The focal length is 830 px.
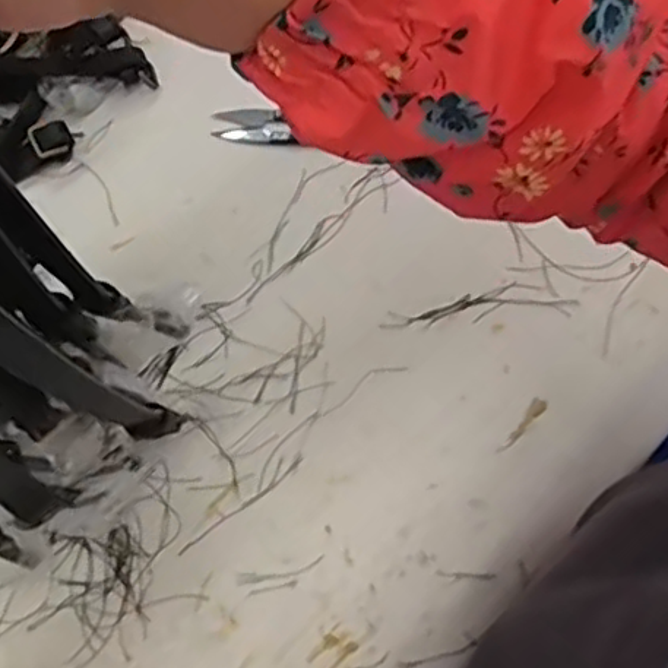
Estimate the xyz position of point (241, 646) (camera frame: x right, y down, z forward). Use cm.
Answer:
(-4.4, 14.6, 39.7)

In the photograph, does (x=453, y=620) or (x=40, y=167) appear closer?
(x=453, y=620)

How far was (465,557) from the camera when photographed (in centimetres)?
41.3

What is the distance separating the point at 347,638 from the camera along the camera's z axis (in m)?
0.400

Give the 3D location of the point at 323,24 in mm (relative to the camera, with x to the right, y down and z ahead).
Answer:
(-3, -73, 193)

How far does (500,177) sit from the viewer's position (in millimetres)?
233

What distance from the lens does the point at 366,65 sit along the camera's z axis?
207 millimetres

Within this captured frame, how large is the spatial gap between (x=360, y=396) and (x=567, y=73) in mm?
261

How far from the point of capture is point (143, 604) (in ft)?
1.317

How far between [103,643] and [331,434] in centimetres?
14.8

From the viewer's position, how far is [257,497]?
0.421m

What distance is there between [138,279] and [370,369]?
0.137 metres

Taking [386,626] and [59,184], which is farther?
[59,184]

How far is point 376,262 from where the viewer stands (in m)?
0.469

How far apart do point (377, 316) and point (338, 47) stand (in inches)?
10.52

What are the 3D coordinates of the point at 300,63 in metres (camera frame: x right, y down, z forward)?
(-0.009, -0.068, 0.205)

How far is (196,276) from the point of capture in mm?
466

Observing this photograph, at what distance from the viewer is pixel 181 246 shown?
18.61 inches

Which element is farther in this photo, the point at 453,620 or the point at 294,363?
the point at 294,363

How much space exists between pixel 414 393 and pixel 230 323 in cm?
10.6

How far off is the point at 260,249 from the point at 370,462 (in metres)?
0.136
